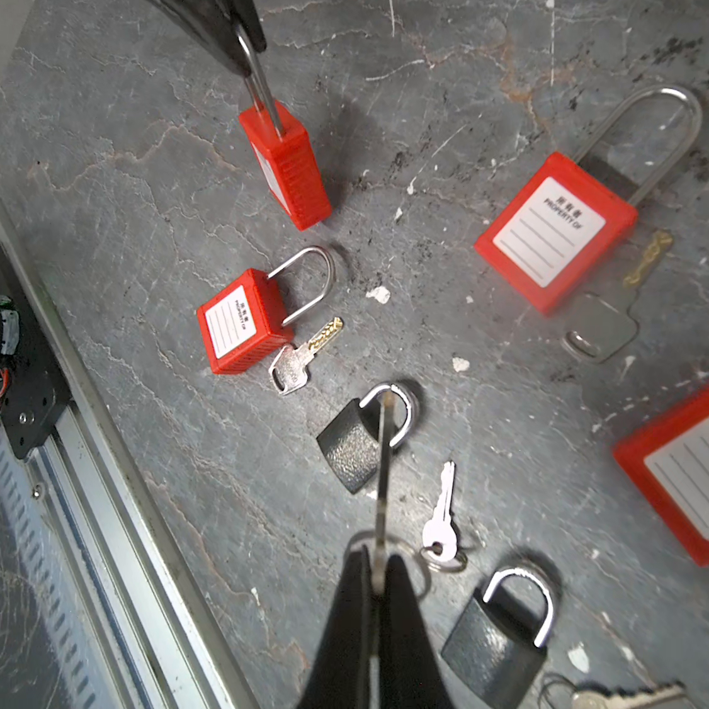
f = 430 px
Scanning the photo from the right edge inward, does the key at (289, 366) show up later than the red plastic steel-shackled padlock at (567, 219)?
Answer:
yes
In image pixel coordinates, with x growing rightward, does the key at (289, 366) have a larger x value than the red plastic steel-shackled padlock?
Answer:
no
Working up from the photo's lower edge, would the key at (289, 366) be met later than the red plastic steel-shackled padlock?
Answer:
no
